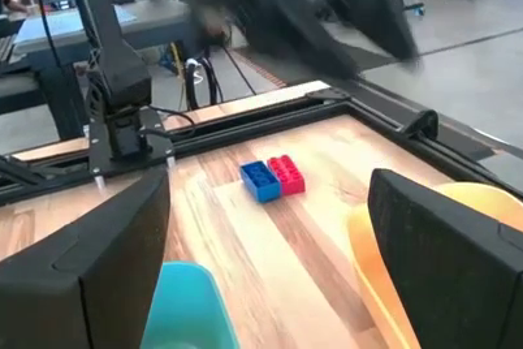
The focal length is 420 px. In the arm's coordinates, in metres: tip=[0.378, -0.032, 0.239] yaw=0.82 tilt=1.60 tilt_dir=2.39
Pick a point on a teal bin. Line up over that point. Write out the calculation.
Teal bin: at (189, 322)
Where the gripper would land: below the image
Gap right in the image ~ -0.076 m
Gap up in the image ~ 0.165 m
Image right, in the arm's axes = (cos(yaw), sin(yaw)) = (cos(0.82), sin(0.82)) = (0.682, 0.731)
Image up, in the arm's axes = (-sin(yaw), cos(yaw)) = (-0.731, 0.682)
Move = gap right * image right + gap up * image up = -0.076 * (0.682, 0.731) + 0.165 * (-0.731, 0.682) = (-0.172, 0.057) m
New position = tip + move = (0.378, -0.032) + (-0.172, 0.057) = (0.206, 0.025) m
Distance to move = sqrt((-0.172)**2 + 0.057**2) = 0.181 m
Already lined up (within 0.02 m)? 0.181 >= 0.02, so no
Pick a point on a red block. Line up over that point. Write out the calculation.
Red block: at (281, 166)
Where the gripper would land: below the image
Gap right in the image ~ 0.025 m
Gap up in the image ~ 0.404 m
Image right, in the arm's axes = (cos(yaw), sin(yaw)) = (cos(0.82), sin(0.82)) = (0.682, 0.731)
Image up, in the arm's axes = (-sin(yaw), cos(yaw)) = (-0.731, 0.682)
Move = gap right * image right + gap up * image up = 0.025 * (0.682, 0.731) + 0.404 * (-0.731, 0.682) = (-0.278, 0.294) m
New position = tip + move = (0.378, -0.032) + (-0.278, 0.294) = (0.100, 0.262) m
Distance to move = sqrt((-0.278)**2 + 0.294**2) = 0.405 m
Already lined up (within 0.02 m)? 0.405 >= 0.02, so no
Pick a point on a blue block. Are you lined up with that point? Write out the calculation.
Blue block: at (260, 181)
Where the gripper would land: below the image
Gap right in the image ~ -0.004 m
Gap up in the image ~ 0.374 m
Image right, in the arm's axes = (cos(yaw), sin(yaw)) = (cos(0.82), sin(0.82)) = (0.682, 0.731)
Image up, in the arm's axes = (-sin(yaw), cos(yaw)) = (-0.731, 0.682)
Move = gap right * image right + gap up * image up = -0.004 * (0.682, 0.731) + 0.374 * (-0.731, 0.682) = (-0.276, 0.252) m
New position = tip + move = (0.378, -0.032) + (-0.276, 0.252) = (0.102, 0.220) m
Distance to move = sqrt((-0.276)**2 + 0.252**2) = 0.374 m
Lined up (within 0.02 m)? 0.374 >= 0.02, so no
